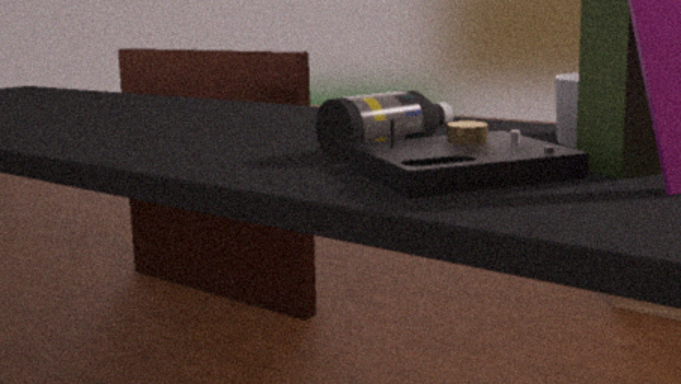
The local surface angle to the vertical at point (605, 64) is 0 deg.
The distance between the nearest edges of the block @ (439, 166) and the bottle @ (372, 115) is 0.6 cm.
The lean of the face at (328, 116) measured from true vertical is 0 deg.
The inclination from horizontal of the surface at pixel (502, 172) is 90 deg.
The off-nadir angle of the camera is 76 deg.
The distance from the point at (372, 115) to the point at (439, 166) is 16.4 cm.
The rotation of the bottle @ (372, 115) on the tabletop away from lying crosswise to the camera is 38 deg.
